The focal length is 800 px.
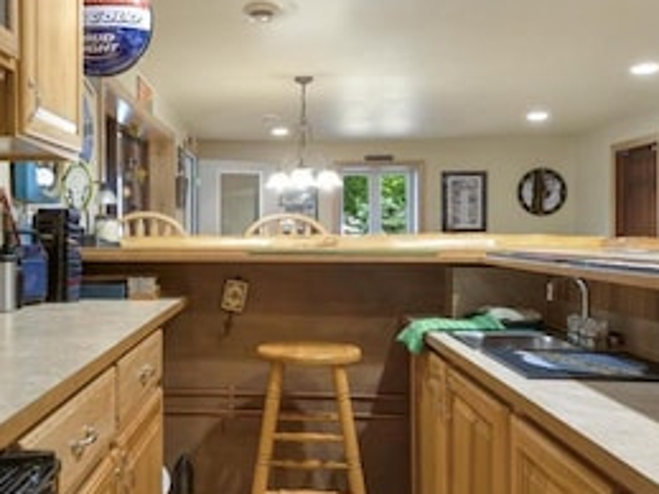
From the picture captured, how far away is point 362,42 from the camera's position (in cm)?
549

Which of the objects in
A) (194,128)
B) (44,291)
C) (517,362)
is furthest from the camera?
(194,128)

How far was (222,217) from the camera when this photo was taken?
10.1m

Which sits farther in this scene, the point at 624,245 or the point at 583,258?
the point at 624,245

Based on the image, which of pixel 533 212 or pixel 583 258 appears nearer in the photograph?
pixel 583 258

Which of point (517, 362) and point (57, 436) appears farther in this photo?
point (517, 362)

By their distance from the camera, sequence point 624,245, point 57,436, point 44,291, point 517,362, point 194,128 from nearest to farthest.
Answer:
point 57,436 < point 517,362 < point 44,291 < point 624,245 < point 194,128

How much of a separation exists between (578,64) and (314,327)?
4.18 m

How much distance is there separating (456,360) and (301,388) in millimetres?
1021

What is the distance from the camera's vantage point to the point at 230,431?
3.04m

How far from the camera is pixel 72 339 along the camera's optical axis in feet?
5.20

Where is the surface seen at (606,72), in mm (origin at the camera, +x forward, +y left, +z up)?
(6746, -2107, 1341)

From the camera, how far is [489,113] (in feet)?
28.0

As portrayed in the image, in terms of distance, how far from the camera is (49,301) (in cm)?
242

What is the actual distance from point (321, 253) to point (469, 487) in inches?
43.9

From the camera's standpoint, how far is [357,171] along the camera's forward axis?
10606 mm

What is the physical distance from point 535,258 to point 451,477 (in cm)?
65

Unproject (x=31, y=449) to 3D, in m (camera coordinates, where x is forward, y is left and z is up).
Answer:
(1.04, 0.41, -0.28)

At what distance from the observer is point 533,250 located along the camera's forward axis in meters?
2.68

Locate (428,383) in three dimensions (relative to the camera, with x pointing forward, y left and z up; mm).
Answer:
(2604, -304, -439)

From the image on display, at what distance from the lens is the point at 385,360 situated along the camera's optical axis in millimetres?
3121

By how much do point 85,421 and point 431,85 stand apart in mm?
6108

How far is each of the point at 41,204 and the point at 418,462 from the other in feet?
5.85
